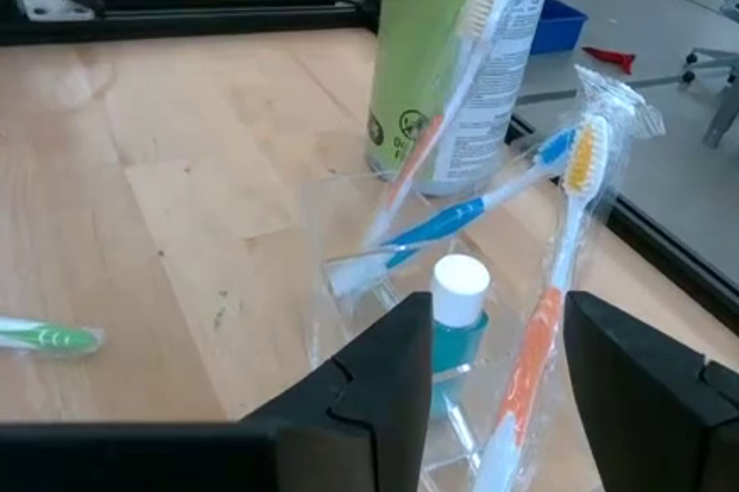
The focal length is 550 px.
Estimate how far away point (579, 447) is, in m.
0.275
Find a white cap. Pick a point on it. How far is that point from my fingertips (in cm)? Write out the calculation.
Where the fingertips would meet: pixel (498, 312), depth ≈ 10.9 cm
White cap: pixel (460, 274), depth ≈ 21.6 cm
Forward = object depth - fingertip depth = 21.6 - 10.9 = 10.7 cm
Right of the fingertips ≈ -0.5 cm
Down from the fingertips ≈ 0.3 cm
Straight-line distance = √(forward² + right² + down²) = √(10.7² + (-0.5)² + 0.3²) = 10.7 cm
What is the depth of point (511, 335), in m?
0.323
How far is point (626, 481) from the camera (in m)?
0.079
